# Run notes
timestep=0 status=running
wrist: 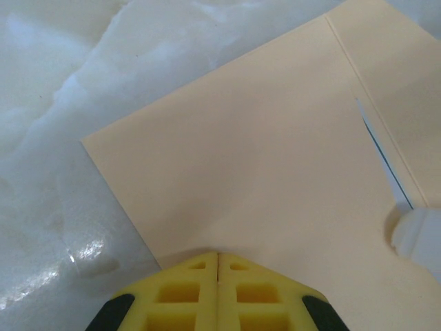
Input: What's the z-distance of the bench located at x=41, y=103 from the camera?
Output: 3.4 inches.
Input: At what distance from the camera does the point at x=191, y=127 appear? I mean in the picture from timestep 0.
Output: 3.8 inches.
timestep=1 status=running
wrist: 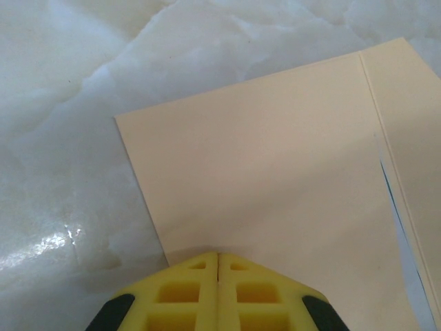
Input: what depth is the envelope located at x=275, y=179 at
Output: 4.1 inches.
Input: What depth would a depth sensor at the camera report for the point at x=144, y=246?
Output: 3.5 inches.
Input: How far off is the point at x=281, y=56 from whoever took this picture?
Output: 4.3 inches.
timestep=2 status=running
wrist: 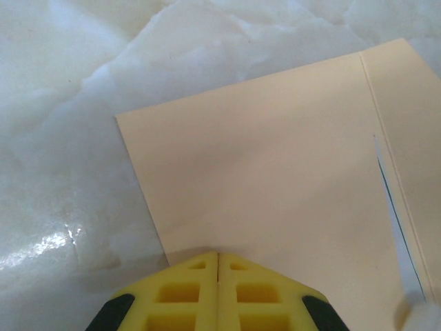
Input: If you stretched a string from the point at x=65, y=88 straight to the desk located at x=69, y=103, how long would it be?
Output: 0.2 inches.
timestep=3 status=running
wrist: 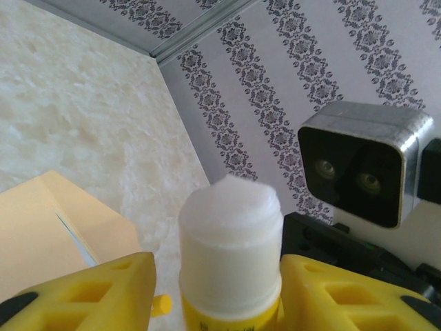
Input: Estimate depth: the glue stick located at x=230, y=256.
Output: 2.1 inches.
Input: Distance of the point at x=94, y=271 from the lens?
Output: 3.0 inches.
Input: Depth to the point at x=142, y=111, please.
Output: 22.0 inches.
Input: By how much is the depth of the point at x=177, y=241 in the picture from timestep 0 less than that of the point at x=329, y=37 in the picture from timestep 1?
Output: 0.9 inches.
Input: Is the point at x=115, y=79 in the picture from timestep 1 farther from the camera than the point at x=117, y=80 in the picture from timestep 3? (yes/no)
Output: No.
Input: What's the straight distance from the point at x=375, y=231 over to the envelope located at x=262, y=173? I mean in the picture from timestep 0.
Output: 2.2 inches.
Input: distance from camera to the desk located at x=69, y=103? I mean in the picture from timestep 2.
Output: 3.3 inches.
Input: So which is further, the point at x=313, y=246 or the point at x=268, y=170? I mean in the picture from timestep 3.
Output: The point at x=268, y=170.
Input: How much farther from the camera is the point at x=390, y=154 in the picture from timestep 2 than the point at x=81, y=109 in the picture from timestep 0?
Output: 1.4 inches.
